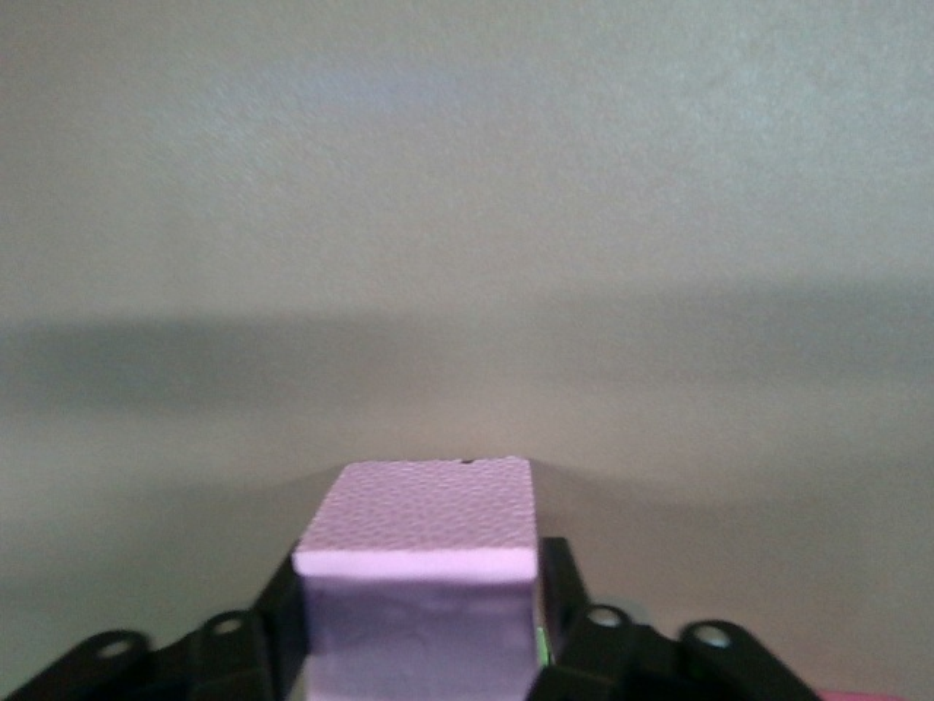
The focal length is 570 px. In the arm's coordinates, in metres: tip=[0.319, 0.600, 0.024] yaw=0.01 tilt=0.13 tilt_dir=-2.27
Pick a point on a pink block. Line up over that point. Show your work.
Pink block: at (415, 562)
Going straight down, the gripper lands at: (433, 558)
Error right in the picture ≈ 0.000 m
Error up in the picture ≈ 0.019 m
Picture right, in the arm's axes = (cos(yaw), sin(yaw)) = (cos(0.01), sin(0.01)) = (1.000, 0.010)
Picture up, in the arm's axes = (-sin(yaw), cos(yaw)) = (-0.010, 1.000)
Move = error right × picture right + error up × picture up = 0.000 × (1.000, 0.010) + 0.019 × (-0.010, 1.000) = (0.000, 0.019) m
Target = tip + move = (0.319, 0.600) + (0.000, 0.019) = (0.319, 0.619) m
Length of the move = √(0.000² + 0.019²) = 0.019 m
Lined up to begin with (within 0.02 m)? 0.019 < 0.02, so yes
